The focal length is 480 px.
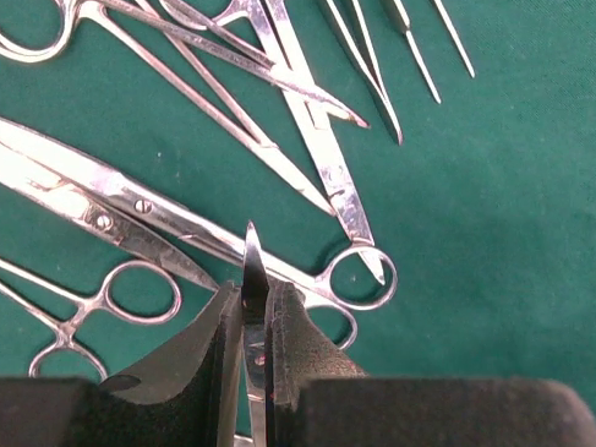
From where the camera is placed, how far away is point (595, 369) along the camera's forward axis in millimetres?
252

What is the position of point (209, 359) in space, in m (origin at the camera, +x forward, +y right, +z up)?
(0.087, -0.016, -0.025)

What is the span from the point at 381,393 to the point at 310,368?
5.0cm

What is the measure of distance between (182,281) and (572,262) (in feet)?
0.56

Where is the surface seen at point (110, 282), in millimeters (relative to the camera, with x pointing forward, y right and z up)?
(162, -65, -20)

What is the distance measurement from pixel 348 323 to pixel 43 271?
11.6cm

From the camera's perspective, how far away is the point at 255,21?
0.476ft

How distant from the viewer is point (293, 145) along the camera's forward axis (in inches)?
6.42

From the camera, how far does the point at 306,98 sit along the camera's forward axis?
6.22 inches

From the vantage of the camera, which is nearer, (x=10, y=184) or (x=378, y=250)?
(x=10, y=184)

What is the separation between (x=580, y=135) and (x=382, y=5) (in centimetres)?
10.0

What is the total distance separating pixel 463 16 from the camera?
163mm

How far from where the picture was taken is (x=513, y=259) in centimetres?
20.8

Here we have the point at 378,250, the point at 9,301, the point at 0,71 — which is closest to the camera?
the point at 0,71

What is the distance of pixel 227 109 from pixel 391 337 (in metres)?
0.12

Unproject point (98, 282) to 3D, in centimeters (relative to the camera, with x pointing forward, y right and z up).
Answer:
(16.2, -6.9, -2.0)

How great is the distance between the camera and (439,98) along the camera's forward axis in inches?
6.75

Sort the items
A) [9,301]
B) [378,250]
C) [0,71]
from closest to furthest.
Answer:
[0,71]
[9,301]
[378,250]

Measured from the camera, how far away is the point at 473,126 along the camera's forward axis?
17.9 cm

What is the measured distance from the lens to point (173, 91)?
0.15 m

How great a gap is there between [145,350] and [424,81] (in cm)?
13.9

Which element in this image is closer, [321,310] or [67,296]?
[67,296]

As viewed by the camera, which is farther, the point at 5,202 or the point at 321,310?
the point at 321,310
